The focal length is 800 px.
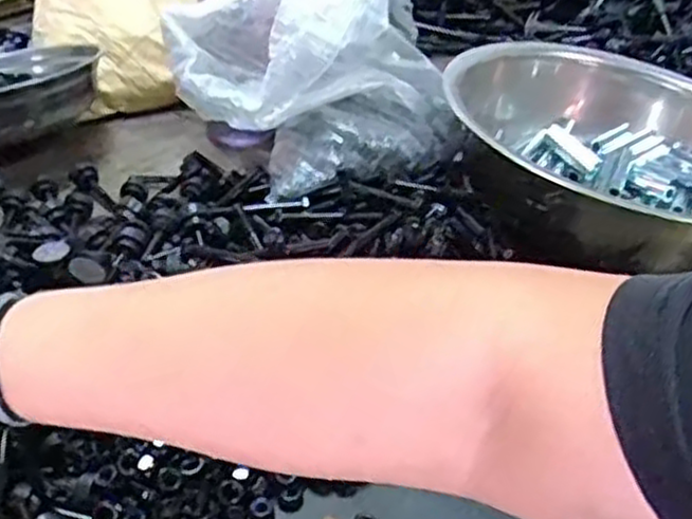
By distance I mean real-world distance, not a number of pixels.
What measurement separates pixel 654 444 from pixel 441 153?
55.6 centimetres

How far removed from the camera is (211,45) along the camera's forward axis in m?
0.78

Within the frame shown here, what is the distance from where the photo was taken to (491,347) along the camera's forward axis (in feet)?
0.91

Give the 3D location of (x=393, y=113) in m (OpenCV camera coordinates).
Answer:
(0.044, -0.132, 0.749)

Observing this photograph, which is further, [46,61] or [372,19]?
[46,61]

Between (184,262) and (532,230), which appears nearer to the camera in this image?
(184,262)

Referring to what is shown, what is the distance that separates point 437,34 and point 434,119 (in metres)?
0.55

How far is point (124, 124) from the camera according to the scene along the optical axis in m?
0.96

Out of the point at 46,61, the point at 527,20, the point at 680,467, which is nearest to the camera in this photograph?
the point at 680,467

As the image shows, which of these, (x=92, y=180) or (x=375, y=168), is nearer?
(x=375, y=168)

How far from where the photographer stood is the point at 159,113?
968 millimetres

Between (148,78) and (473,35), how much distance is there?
1.854 ft

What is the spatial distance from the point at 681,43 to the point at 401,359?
0.95 meters

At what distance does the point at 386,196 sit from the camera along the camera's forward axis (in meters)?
0.69

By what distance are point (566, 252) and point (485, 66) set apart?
9.66 inches

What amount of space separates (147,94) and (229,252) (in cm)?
42.1

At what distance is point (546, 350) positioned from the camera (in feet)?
0.88

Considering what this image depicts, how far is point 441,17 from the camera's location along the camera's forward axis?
1.31 metres

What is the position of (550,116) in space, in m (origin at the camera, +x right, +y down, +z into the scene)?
(0.223, -0.153, 0.877)

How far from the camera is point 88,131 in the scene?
934 mm

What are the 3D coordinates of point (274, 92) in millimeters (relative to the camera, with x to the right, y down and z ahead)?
(-60, -141, 705)

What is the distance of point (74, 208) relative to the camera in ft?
2.52

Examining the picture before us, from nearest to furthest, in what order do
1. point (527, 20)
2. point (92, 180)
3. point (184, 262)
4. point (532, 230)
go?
1. point (184, 262)
2. point (532, 230)
3. point (92, 180)
4. point (527, 20)
